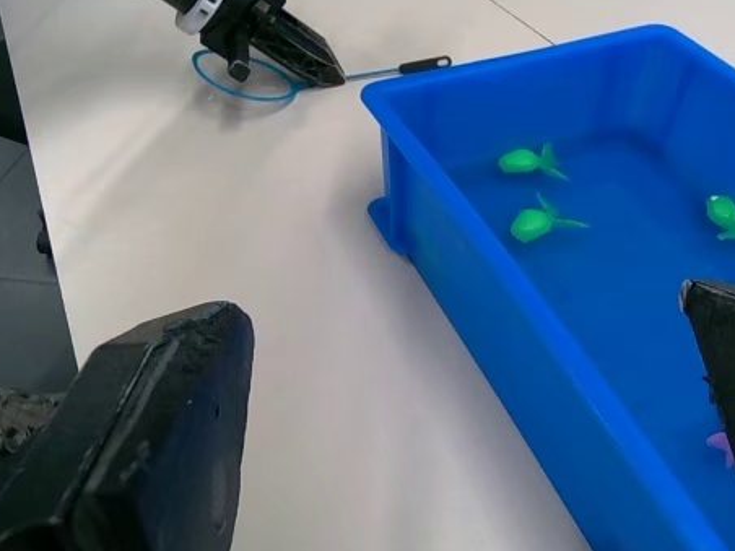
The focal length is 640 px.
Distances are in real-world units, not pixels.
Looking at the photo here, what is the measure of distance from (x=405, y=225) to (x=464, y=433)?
4.64 inches

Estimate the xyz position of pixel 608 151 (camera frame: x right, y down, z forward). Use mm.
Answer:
(152, -78, 390)

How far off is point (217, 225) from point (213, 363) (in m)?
0.323

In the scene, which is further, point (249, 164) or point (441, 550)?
point (249, 164)

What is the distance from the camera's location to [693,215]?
34.5 centimetres

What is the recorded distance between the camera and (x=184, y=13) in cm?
44.4

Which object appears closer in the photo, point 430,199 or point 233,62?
point 430,199

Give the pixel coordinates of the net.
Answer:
(246,80)

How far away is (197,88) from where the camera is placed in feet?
1.628

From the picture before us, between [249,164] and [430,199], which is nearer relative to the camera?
[430,199]

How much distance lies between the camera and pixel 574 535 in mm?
244

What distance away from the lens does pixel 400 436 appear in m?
0.279

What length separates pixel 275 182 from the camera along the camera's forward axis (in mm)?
412

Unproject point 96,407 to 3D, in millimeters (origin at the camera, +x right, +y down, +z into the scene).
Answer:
(-27, 13, 64)

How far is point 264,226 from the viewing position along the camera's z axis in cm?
38.5

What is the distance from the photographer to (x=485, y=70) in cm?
35.1

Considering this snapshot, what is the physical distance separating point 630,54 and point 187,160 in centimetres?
28.8

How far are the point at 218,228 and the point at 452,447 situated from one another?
199 millimetres
